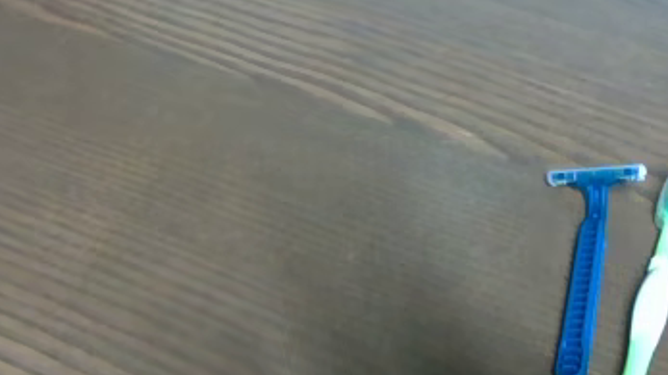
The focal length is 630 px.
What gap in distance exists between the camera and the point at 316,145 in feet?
0.997

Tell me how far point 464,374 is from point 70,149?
0.650 ft

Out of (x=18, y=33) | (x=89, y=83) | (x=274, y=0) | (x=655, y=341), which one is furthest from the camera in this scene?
(x=274, y=0)

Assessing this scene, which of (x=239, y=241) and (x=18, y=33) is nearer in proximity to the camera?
(x=239, y=241)

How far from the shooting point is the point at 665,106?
338 millimetres

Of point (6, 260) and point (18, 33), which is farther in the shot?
point (18, 33)

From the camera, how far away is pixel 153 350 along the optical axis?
0.747ft

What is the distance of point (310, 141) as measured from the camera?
0.306 meters

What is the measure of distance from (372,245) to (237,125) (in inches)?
3.68

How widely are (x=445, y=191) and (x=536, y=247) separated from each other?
0.160 ft

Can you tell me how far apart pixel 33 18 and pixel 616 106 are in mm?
319

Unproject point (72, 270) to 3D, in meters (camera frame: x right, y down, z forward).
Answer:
(-0.100, 0.032, 0.251)

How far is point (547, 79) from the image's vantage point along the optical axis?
348 millimetres

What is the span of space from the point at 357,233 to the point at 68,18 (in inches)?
8.24

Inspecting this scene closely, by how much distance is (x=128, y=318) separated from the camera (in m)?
0.237

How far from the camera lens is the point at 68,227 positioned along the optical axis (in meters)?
0.265

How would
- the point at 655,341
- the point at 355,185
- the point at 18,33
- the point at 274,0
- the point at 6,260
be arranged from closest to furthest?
the point at 655,341 < the point at 6,260 < the point at 355,185 < the point at 18,33 < the point at 274,0

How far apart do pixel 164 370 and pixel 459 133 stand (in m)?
0.178

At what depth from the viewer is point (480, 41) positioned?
0.371m

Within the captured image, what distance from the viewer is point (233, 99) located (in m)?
0.324

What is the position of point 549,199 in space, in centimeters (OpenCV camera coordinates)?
(10.2, 0.5, 28.7)

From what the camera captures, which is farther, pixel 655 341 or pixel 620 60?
pixel 620 60

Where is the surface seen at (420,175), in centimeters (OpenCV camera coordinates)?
(4.1, -0.5, 29.3)
